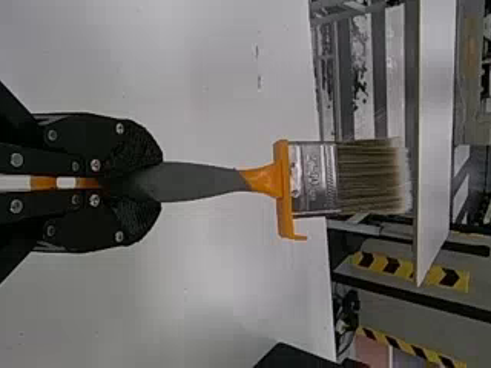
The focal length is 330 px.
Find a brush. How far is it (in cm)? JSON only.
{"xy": [326, 178], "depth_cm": 20.8}
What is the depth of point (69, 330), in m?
0.262
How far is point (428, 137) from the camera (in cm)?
116.0
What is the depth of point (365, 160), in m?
0.217
